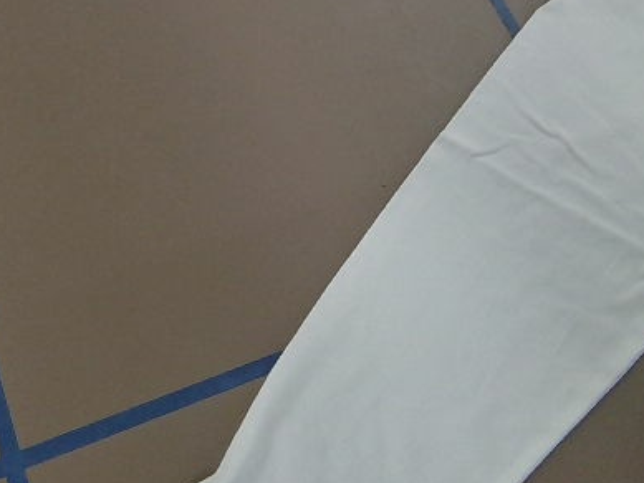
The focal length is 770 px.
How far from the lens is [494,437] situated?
447mm

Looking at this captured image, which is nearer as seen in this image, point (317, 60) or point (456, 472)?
point (456, 472)

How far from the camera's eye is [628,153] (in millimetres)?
531

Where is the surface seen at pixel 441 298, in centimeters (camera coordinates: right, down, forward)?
(7.1, 3.4, 47.1)

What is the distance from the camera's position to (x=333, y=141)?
49.9 centimetres

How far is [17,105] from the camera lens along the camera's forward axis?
18.49 inches

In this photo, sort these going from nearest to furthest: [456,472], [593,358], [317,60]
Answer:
1. [456,472]
2. [593,358]
3. [317,60]

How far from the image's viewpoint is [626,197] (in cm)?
51.8

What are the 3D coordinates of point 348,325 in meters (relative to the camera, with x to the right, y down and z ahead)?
(0.015, 0.049, 0.456)

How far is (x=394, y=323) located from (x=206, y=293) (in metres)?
0.112

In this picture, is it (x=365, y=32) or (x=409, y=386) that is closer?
(x=409, y=386)

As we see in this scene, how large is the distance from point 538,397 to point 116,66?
33.1cm

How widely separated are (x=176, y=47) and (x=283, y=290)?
0.596 feet

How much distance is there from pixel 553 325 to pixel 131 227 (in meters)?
0.261

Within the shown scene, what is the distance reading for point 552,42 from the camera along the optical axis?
55.4 cm

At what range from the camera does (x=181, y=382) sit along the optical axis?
1.406 feet

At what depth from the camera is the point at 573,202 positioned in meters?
0.510

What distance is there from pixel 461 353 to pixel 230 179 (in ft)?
0.569

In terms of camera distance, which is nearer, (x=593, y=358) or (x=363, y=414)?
(x=363, y=414)

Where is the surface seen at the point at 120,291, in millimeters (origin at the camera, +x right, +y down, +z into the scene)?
(-117, 29, 440)

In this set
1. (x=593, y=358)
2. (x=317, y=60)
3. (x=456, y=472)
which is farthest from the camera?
(x=317, y=60)

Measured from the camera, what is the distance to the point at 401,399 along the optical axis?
1.462 feet

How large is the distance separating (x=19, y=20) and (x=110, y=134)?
0.345 feet
